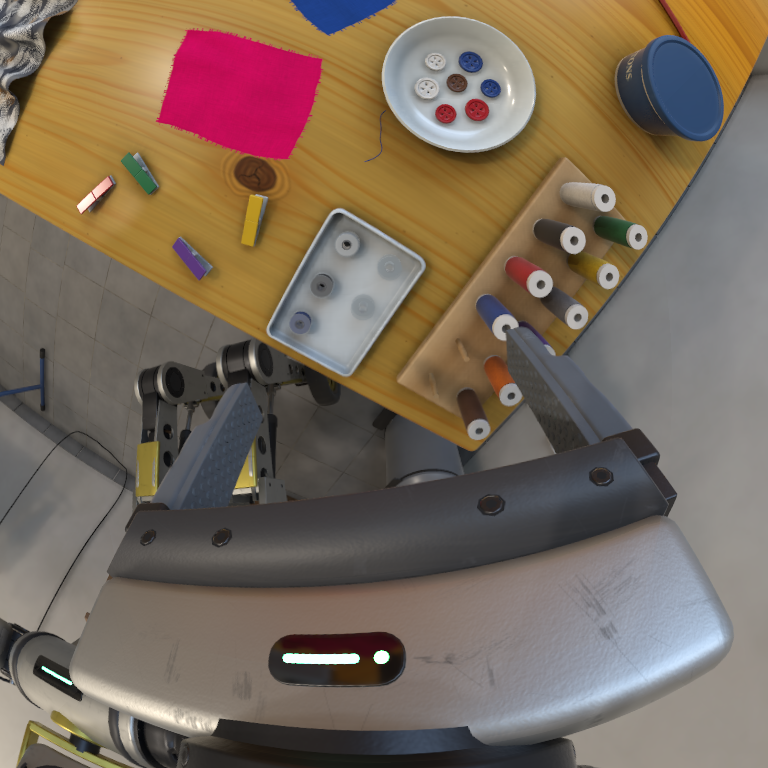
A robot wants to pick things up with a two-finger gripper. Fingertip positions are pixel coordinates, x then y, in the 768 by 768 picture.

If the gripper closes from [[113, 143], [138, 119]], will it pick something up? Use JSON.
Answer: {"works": false, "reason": "misses"}

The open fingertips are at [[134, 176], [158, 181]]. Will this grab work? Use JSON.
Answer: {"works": false, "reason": "slips"}

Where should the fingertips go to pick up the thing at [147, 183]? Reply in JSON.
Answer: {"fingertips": [[130, 185], [155, 161]]}

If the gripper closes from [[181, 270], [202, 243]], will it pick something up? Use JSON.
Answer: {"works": true}

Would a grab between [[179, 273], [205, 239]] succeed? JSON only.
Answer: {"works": true}

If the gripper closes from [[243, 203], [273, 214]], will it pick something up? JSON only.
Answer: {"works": true}

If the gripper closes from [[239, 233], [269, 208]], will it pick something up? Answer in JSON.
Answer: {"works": false, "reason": "finger_hits_object"}

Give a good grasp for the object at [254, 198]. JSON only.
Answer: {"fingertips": [[235, 215], [272, 227]]}

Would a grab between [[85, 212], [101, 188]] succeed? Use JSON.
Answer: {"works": false, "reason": "finger_hits_object"}

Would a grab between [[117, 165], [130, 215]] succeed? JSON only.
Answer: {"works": false, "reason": "misses"}

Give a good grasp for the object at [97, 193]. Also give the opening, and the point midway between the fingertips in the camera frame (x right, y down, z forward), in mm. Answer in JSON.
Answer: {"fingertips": [[91, 181], [105, 207]], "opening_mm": 34, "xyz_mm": [-276, -183, 245]}

